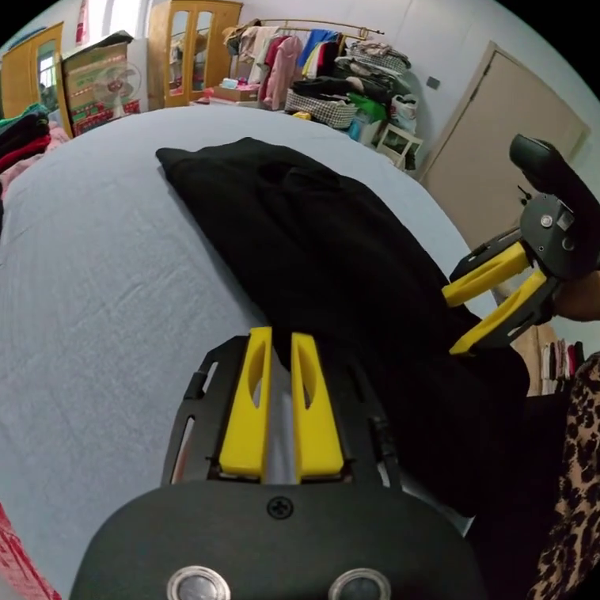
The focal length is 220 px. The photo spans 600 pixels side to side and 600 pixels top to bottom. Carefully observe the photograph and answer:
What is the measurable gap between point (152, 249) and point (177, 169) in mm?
121

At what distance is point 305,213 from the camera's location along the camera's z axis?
0.596 ft

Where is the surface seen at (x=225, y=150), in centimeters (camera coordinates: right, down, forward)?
(-10.3, -22.5, 28.3)

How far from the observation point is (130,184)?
233 millimetres

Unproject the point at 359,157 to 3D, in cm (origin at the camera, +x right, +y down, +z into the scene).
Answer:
(14.4, -33.7, 46.7)

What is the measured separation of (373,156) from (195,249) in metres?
0.539

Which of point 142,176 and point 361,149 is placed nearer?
point 142,176

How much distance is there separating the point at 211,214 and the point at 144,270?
0.081 metres

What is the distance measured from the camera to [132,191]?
0.739 ft

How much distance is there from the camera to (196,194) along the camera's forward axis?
0.205 m

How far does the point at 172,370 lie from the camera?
0.134 metres

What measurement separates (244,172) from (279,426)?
0.243 m

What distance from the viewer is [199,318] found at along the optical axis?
0.528ft

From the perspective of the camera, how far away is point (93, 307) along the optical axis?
13.8 cm

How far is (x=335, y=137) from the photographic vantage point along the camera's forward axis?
0.521 meters

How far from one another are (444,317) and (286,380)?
14.6 cm

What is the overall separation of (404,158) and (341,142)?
1261 mm

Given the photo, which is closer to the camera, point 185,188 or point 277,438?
point 277,438

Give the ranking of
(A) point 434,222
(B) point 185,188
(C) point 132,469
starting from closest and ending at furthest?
(C) point 132,469
(B) point 185,188
(A) point 434,222

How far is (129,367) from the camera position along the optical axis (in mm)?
124

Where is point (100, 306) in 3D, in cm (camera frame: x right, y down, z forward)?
(-16.6, -0.1, 14.0)

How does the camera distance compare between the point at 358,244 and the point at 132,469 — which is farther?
the point at 358,244

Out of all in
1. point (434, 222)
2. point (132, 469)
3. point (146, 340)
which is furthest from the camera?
point (434, 222)
